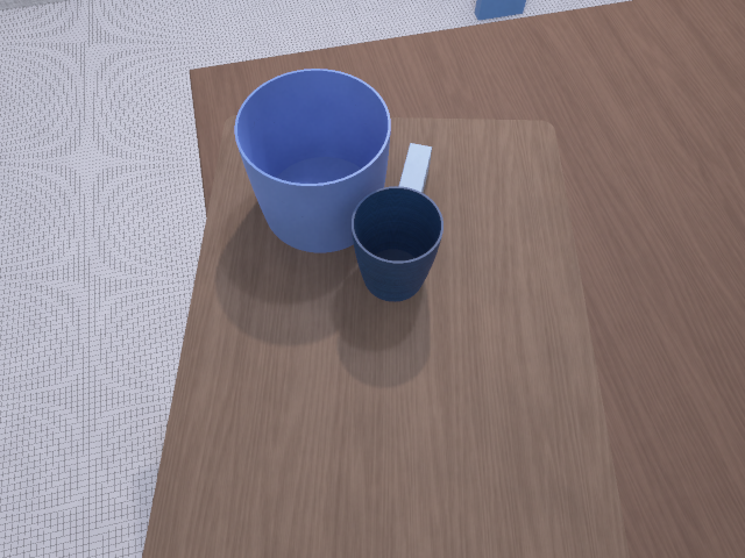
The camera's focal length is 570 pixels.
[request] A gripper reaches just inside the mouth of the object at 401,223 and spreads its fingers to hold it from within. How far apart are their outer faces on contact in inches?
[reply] Roughly 3.0 in.
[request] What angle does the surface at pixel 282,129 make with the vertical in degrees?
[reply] Roughly 3°.
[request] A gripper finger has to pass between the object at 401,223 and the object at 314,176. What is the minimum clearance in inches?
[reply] Roughly 0.3 in.
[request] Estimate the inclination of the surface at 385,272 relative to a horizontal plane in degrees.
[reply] Roughly 87°.
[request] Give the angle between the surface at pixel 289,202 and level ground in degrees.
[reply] Roughly 88°.
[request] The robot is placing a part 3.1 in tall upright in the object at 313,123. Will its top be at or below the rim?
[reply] Yes.
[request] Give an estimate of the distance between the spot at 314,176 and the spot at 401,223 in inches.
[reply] Roughly 5.2 in.
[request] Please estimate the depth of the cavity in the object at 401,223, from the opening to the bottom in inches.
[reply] Roughly 3.5 in.
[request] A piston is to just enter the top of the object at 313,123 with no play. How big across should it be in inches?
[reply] Roughly 5.3 in.
